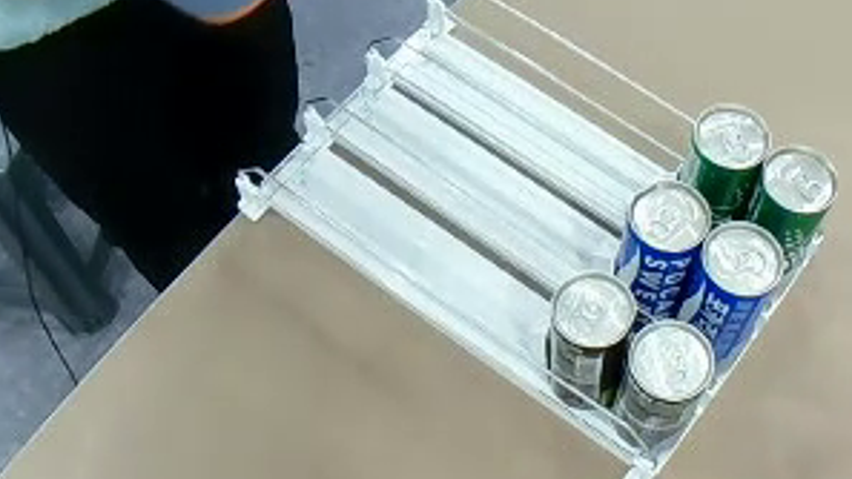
(1) If the camera pans right, does the blue beverage can at [669, 216] leave the frame earlier or later than whatever is at the centre right now?
Solution: Later
(2) If the goal is to get the blue beverage can at [669, 216] nearer the photo's vertical midline, should I tap its right or left side?
Solution: Right
